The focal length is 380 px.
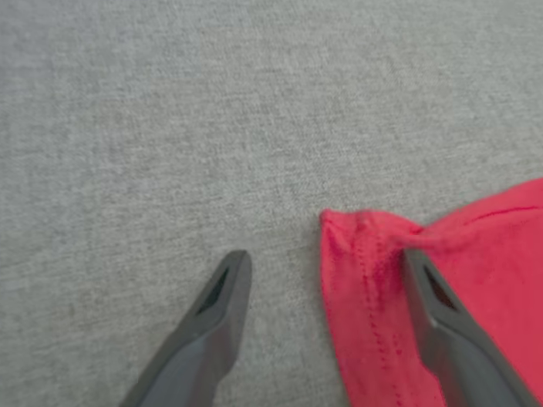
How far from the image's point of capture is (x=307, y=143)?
131mm

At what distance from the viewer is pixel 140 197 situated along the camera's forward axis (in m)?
0.115

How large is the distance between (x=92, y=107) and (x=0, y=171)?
3.0cm

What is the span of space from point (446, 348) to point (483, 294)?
0.049 m

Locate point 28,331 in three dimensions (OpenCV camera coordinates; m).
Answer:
(-0.058, 0.031, 0.097)

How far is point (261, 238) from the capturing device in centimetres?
11.4

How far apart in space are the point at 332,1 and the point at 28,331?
0.520 feet

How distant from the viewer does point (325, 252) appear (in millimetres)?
111

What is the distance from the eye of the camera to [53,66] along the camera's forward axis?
0.426 ft

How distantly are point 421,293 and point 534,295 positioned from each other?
5.6 centimetres

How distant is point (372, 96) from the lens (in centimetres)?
14.5

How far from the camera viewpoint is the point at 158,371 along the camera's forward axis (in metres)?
0.072

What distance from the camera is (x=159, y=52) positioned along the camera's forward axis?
0.453 feet

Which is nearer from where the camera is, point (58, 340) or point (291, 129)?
point (58, 340)

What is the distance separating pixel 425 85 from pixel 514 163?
0.049m

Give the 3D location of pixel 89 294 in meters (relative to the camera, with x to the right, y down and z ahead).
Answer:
(-0.046, 0.023, 0.102)

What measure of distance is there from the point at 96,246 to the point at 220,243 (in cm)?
3.2

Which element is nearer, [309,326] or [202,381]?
[202,381]

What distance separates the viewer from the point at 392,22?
0.165 metres

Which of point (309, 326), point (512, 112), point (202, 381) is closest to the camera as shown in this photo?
point (202, 381)

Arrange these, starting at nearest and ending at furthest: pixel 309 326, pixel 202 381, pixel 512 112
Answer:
pixel 202 381 → pixel 309 326 → pixel 512 112

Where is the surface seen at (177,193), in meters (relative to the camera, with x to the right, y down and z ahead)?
(-0.027, -0.003, 0.117)

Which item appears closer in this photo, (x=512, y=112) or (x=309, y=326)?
(x=309, y=326)
